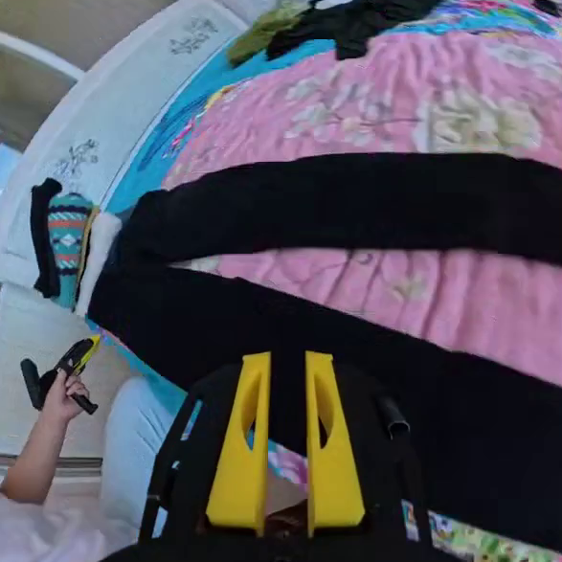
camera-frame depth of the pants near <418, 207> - 0.259m
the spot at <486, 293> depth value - 0.197m
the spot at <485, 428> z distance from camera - 0.151m
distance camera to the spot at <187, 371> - 0.365m
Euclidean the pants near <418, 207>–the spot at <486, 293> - 0.111m
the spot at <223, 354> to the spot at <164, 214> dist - 0.399m
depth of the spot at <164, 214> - 0.583m
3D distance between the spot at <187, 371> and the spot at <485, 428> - 0.372m
